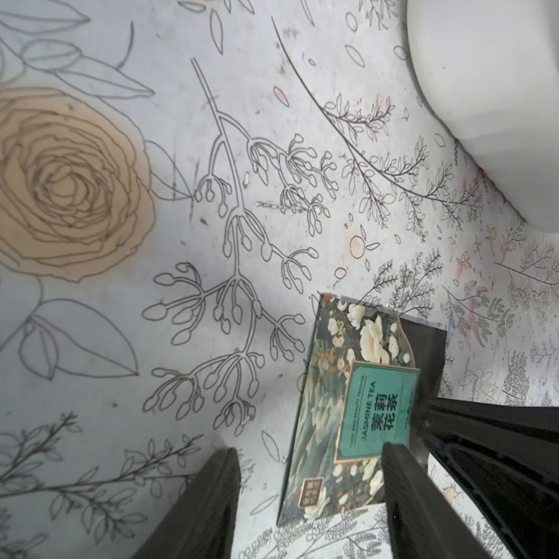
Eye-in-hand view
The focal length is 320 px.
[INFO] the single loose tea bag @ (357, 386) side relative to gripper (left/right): Right.
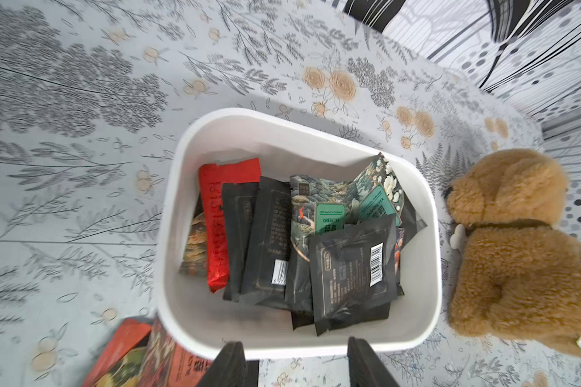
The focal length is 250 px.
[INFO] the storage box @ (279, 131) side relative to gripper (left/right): Left.
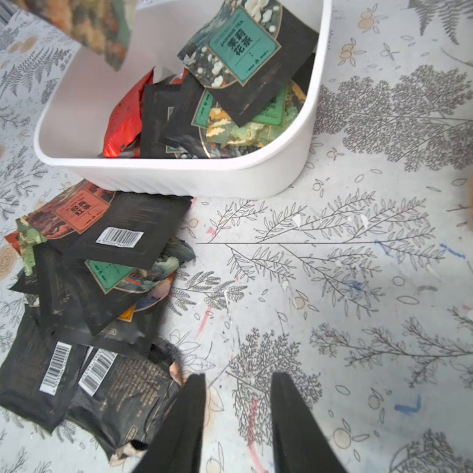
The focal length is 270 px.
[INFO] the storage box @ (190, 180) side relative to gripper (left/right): Left.
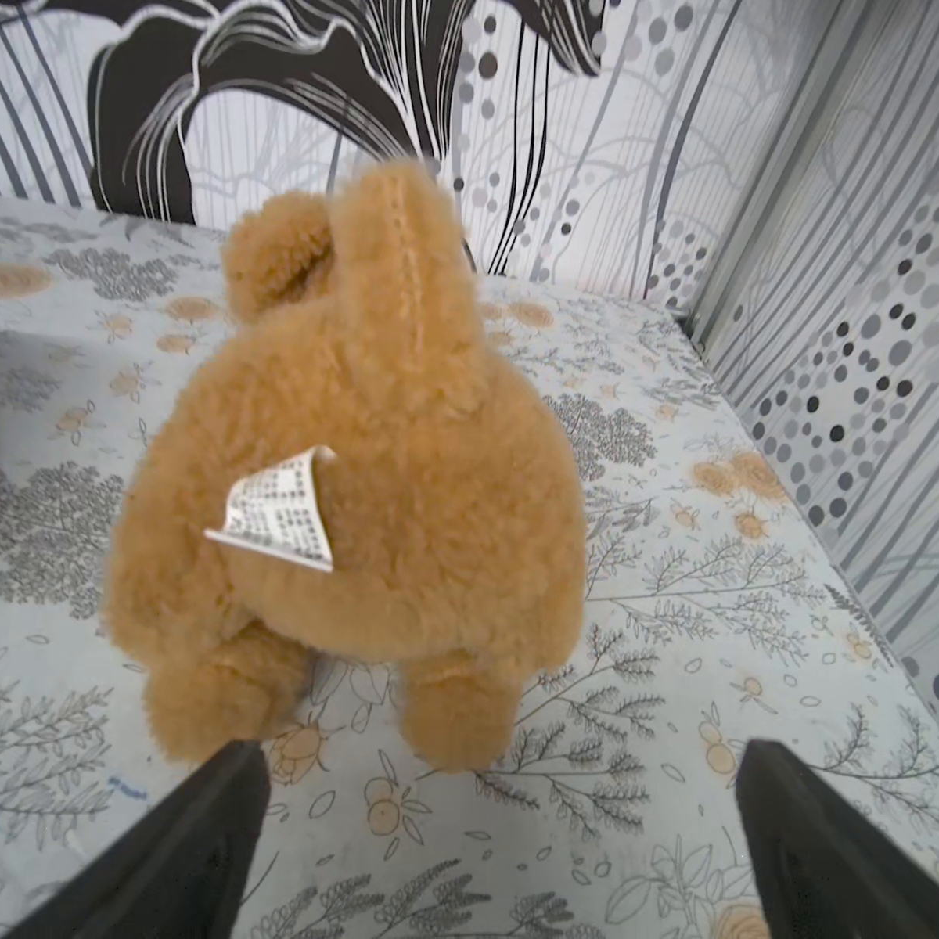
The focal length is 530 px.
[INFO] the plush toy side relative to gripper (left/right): Left.
